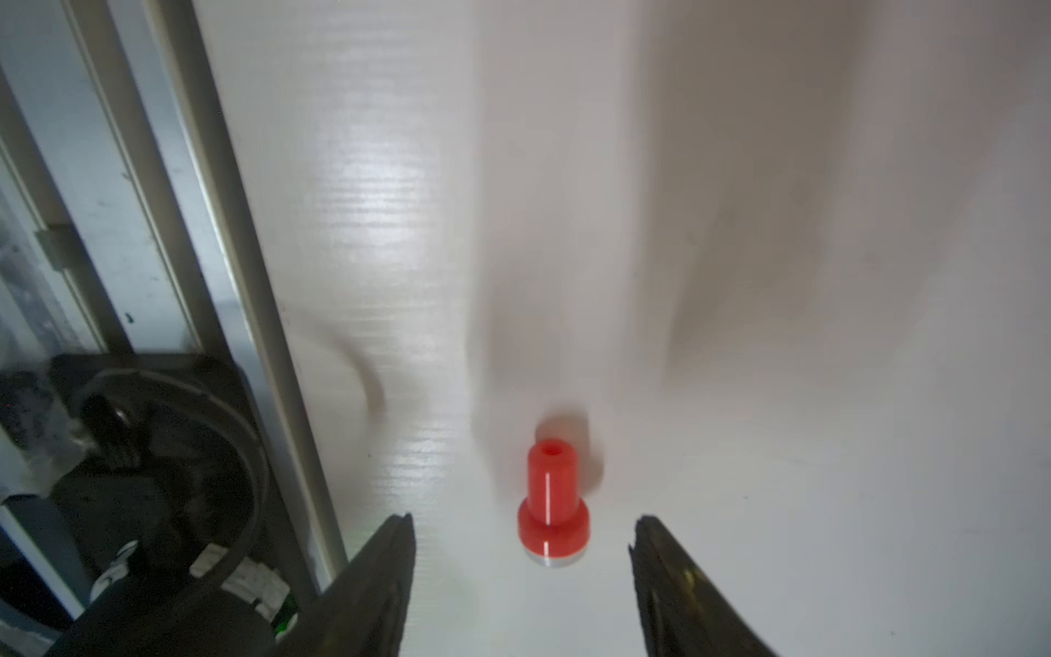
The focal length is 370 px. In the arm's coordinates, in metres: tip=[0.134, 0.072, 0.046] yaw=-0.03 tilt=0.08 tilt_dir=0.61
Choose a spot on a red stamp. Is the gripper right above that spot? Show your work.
Red stamp: pixel (550, 490)
Spot straight below the gripper: (517, 429)
Offset right in the picture ≈ 0.010 m
Offset up in the picture ≈ -0.012 m
Picture right, in the arm's axes = (cos(yaw), sin(yaw)) = (cos(-0.03), sin(-0.03)) = (1.000, -0.030)
Picture up, in the arm's axes = (-sin(yaw), cos(yaw)) = (0.030, 1.000)
Move = offset right × picture right + offset up × picture up = 0.010 × (1.000, -0.030) + (-0.012) × (0.030, 1.000) = (0.010, -0.012) m
Target = tip + move = (0.134, 0.072) + (0.010, -0.012) = (0.144, 0.060) m
Distance to move = √(0.010² + (-0.012)²) = 0.016 m
Lined up (within 0.02 m)? 0.016 < 0.02, so yes
